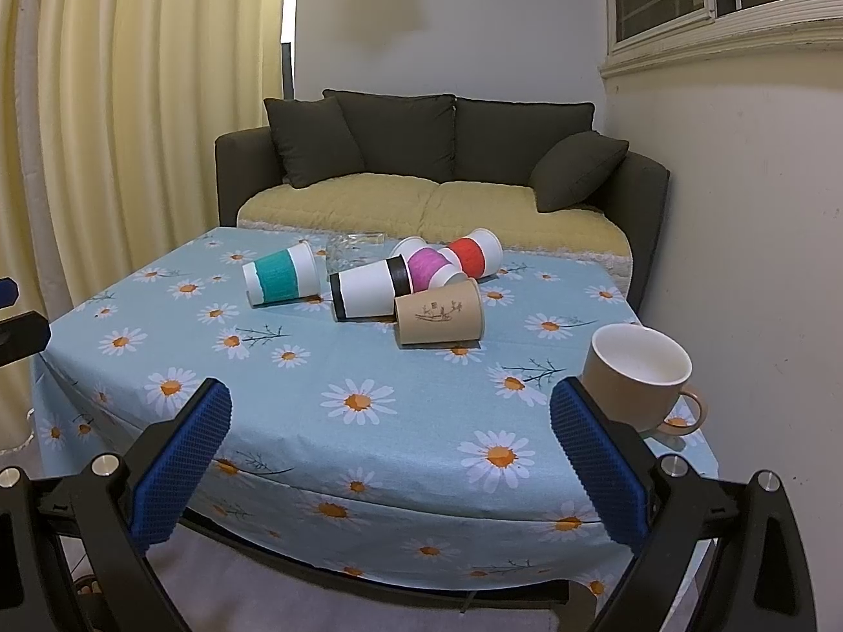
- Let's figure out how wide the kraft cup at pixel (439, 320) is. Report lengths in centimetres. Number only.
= 5.8
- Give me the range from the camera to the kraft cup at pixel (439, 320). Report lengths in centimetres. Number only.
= 40.5
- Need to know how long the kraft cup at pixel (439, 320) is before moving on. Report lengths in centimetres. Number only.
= 8.9
